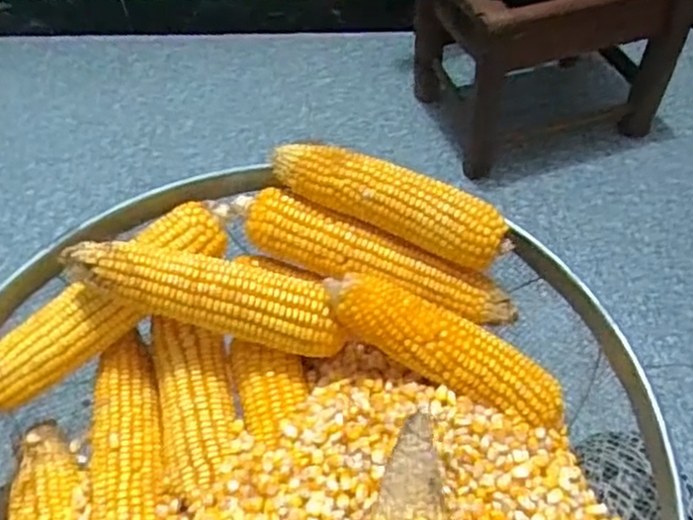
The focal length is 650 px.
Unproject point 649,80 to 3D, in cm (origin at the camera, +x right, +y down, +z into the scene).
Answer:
(50.3, -29.8, 106.3)

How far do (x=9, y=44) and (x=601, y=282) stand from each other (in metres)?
1.217

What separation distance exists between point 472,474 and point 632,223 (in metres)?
0.736

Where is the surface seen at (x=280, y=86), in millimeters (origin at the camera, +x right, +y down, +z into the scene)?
(-126, -331, 1258)

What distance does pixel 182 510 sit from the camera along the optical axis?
45.6 centimetres

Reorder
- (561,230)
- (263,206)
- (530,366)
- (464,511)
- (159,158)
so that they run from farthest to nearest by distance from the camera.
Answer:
(159,158) → (561,230) → (263,206) → (530,366) → (464,511)

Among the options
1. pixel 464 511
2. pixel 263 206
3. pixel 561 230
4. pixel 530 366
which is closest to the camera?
pixel 464 511

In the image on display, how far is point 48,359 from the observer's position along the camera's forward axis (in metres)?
0.491

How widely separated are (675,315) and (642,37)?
1.422 ft

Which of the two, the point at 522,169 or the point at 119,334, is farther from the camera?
the point at 522,169

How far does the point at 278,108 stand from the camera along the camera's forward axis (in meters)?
1.228

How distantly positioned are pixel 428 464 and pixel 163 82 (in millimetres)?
1129

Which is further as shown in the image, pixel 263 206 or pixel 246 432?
pixel 263 206

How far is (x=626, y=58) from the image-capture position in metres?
1.064

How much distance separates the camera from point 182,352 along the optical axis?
1.691 feet

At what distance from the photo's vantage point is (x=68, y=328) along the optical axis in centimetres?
49.1

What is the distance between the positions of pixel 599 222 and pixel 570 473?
26.60 inches

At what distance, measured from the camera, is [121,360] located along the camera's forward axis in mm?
522

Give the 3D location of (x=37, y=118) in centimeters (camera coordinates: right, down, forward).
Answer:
(-56.0, -25.7, 121.5)

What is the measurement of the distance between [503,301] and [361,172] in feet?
0.500

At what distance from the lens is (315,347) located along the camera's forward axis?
0.490 meters

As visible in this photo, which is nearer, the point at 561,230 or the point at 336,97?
the point at 561,230

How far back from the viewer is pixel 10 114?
4.019 ft
